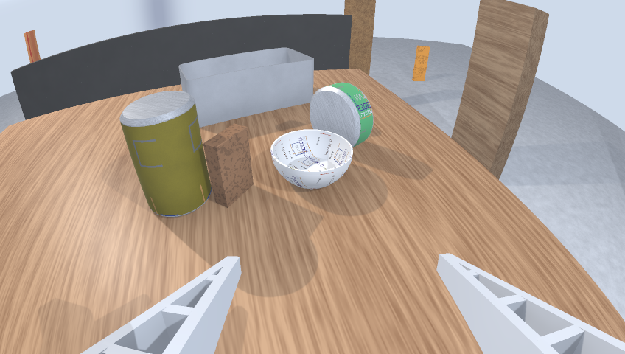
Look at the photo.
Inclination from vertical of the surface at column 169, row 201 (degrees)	0°
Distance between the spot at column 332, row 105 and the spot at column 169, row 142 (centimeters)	19.7 centimeters
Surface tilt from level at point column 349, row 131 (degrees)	90°
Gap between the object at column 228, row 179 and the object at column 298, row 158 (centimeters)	2.3 centimeters
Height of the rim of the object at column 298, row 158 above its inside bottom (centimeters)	3.0 centimeters
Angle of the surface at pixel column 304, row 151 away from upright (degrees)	36°
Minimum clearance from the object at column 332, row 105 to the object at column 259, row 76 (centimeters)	10.5 centimeters
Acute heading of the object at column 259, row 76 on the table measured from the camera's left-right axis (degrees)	30°
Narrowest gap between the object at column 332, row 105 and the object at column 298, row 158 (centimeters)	1.1 centimeters
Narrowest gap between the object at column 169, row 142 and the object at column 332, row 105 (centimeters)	15.4 centimeters
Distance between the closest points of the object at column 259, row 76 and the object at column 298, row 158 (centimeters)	14.6 centimeters
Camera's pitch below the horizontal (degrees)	36°
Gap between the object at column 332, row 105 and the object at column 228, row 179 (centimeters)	11.7 centimeters
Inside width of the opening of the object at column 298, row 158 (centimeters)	8.6 centimeters
